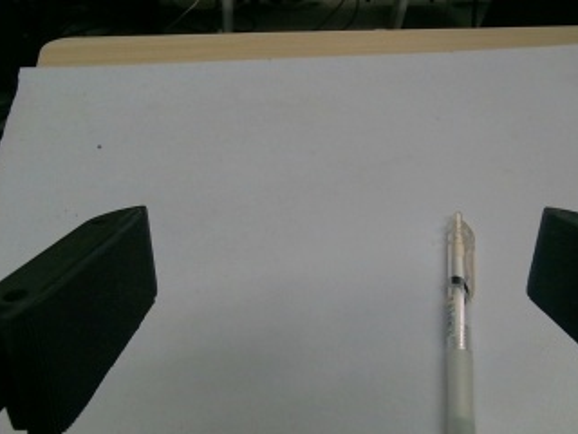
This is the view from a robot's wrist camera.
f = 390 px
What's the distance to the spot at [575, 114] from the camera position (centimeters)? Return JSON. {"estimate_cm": 34.5}
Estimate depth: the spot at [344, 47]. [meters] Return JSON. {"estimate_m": 0.426}
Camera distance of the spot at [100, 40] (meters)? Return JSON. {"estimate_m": 0.396}
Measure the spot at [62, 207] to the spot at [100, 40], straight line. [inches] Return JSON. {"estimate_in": 9.4}
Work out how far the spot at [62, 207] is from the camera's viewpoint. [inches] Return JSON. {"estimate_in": 9.2}
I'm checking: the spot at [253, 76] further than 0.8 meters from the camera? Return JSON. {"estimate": false}
